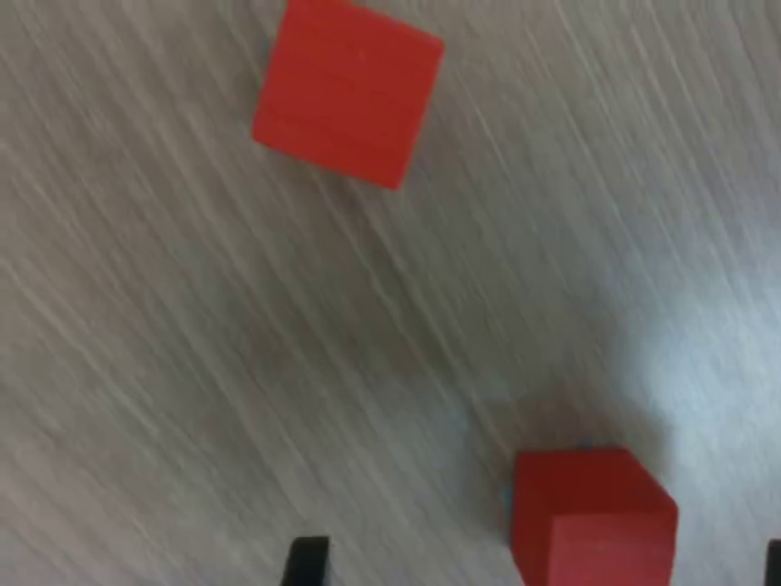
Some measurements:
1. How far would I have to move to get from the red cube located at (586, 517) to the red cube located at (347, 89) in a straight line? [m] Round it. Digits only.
0.09
